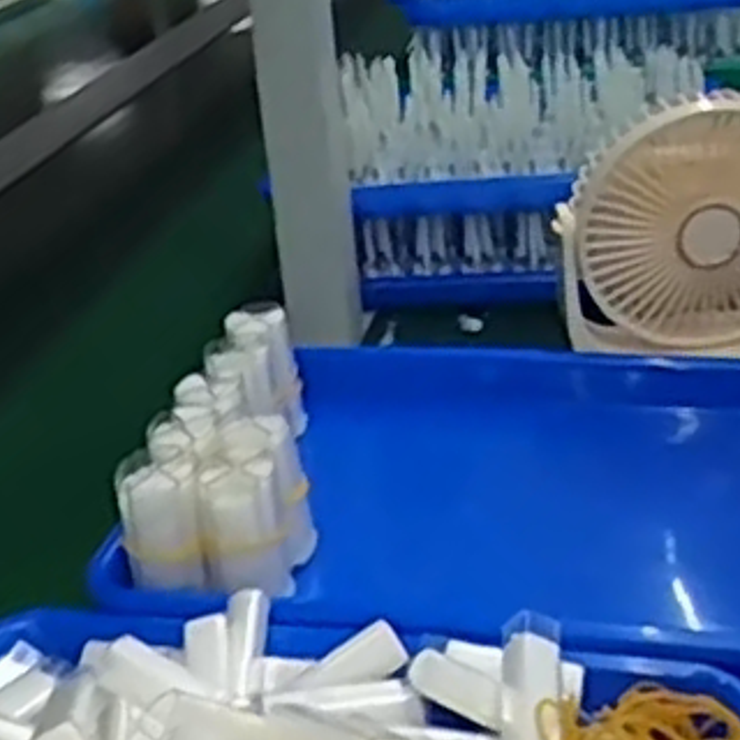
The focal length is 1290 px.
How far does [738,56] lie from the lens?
3.289ft

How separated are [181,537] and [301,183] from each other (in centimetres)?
26.6

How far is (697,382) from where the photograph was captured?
28.05 inches

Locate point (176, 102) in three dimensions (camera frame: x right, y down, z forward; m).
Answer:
(-0.328, -0.453, 2.158)

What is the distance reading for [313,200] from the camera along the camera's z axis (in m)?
0.770

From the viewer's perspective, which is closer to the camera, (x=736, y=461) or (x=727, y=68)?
(x=736, y=461)

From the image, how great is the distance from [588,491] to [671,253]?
150 millimetres

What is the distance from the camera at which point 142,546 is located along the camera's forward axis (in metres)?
0.582

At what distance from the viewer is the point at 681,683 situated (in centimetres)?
50.7

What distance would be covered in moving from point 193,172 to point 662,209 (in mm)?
1494

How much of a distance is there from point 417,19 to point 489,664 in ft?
2.196

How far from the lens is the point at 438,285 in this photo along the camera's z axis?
0.863m

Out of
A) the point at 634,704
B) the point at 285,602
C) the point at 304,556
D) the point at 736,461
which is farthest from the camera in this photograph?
the point at 736,461

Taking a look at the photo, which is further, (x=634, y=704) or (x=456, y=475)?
(x=456, y=475)

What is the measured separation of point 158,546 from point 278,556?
0.054m

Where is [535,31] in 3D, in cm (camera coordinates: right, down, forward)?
(13.4, -27.3, 102.1)

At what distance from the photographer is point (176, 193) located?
6.970 ft

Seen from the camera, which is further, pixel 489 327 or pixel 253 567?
pixel 489 327

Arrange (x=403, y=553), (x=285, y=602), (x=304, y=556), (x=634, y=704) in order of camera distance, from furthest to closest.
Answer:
1. (x=403, y=553)
2. (x=304, y=556)
3. (x=285, y=602)
4. (x=634, y=704)

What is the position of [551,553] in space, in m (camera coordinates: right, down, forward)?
(0.109, 0.110, 0.785)

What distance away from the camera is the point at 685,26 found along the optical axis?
101.0 cm

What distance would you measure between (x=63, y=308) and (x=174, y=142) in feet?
1.162

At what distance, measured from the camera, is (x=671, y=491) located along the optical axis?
0.748 metres
